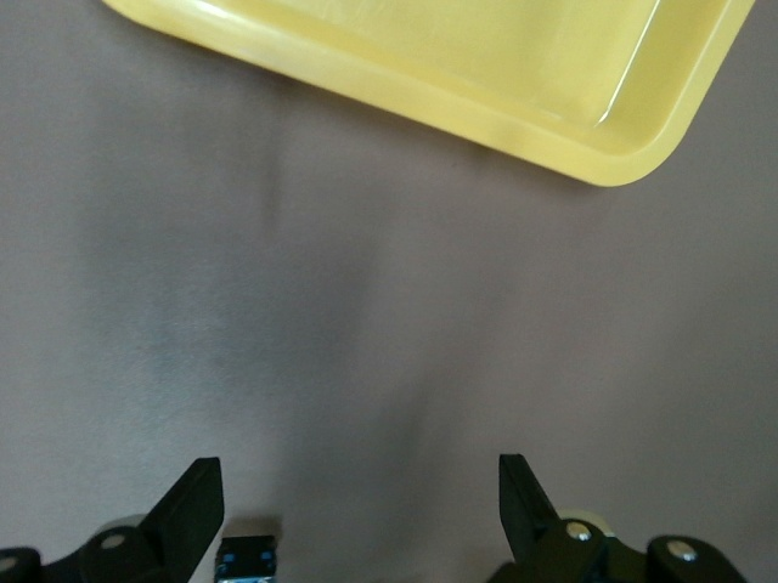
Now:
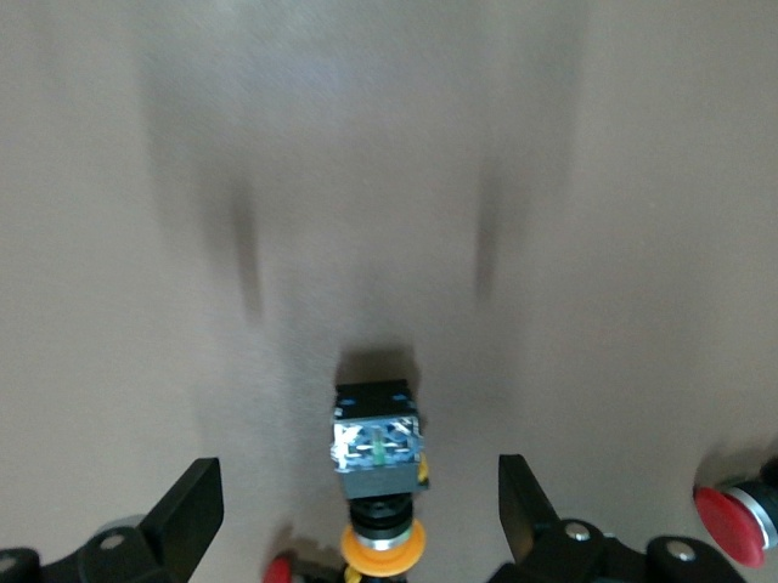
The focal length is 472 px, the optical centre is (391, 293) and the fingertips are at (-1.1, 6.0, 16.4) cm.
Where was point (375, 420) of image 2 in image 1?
[246, 578]
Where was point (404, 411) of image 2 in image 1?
[266, 572]
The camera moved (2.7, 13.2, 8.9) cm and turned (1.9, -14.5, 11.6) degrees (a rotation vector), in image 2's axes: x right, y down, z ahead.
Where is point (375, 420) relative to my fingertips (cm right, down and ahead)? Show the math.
Match in image 1: (246, 578)
Lens distortion: small
Corrected for the turn = (246, 578) rotated by (-1.9, 14.5, -11.6) degrees = (428, 602)
Parallax in y = 602 - 420 = 182 px
Pixels from centre = 602 - 293 = 309 px
Depth = (focal length * move down - pixels from centre * move ahead) / parallax = (472 * 13.2 - 309 * 8.9) / 182 = (6230.4 - 2750.1) / 182 = 3480.3 / 182 = 19.1 cm
Right of the camera = (x - centre x) * depth / focal length = (375 - 391) * 19.1 / 472 = -0.6 cm
Down from the camera = (y - centre y) * depth / focal length = (420 - 293) * 19.1 / 472 = 5.1 cm
Offset = (right, down, depth) - fingertips = (-0.6, 5.1, 19.1) - (-1.1, 6.0, 16.4) = (0.5, -0.9, 2.7) cm
Between the fingers? no
